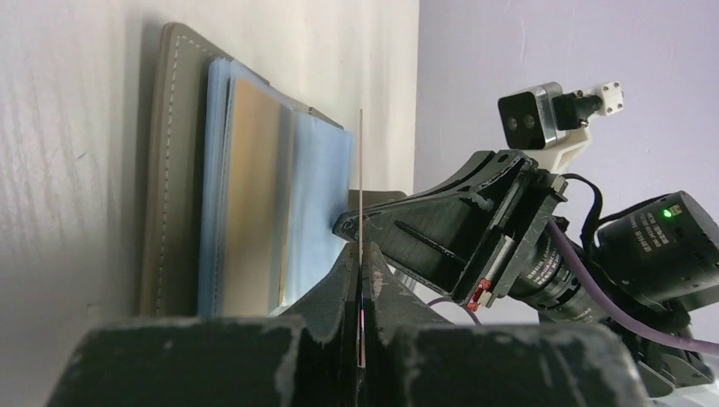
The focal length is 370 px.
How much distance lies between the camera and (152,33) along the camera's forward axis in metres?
0.105

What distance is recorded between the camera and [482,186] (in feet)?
0.723

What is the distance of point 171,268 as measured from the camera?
107 millimetres

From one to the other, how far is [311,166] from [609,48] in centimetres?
58.1

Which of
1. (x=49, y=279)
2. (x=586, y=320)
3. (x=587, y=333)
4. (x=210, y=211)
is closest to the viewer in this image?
(x=587, y=333)

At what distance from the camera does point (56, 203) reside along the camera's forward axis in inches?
3.26

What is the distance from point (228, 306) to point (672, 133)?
2.233 ft

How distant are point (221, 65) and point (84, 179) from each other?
0.049 m

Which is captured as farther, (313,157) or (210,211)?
(313,157)

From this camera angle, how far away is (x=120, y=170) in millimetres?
97

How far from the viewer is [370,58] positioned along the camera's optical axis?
12.64 inches

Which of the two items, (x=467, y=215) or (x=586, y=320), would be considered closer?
(x=467, y=215)

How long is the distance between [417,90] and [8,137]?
624mm

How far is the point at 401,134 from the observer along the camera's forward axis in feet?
1.612

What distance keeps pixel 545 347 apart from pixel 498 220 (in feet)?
0.663

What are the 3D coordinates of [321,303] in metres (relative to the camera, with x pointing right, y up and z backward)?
(-0.009, -0.023, -0.085)

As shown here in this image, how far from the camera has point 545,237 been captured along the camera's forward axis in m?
0.234

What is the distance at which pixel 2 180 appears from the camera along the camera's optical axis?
7.3cm

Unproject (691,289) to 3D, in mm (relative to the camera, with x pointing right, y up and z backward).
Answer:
(193, -50, -209)

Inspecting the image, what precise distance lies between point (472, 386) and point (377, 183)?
0.352 meters

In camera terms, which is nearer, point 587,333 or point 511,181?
point 587,333

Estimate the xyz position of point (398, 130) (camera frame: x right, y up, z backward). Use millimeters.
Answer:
(50, 93, -471)

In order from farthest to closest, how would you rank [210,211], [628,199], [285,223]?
[628,199] > [285,223] > [210,211]
